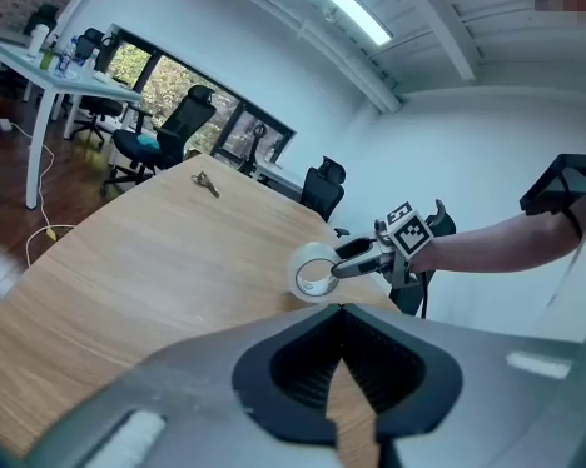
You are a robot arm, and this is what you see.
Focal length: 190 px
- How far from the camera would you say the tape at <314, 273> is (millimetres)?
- 510 mm
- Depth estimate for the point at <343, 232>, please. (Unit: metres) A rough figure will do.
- 1.79 m
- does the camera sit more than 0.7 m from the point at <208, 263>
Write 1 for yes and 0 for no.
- 0
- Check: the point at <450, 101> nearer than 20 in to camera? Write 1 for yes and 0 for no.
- 0
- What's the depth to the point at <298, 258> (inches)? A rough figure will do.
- 14 in
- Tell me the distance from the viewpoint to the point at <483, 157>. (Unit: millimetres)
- 887 mm
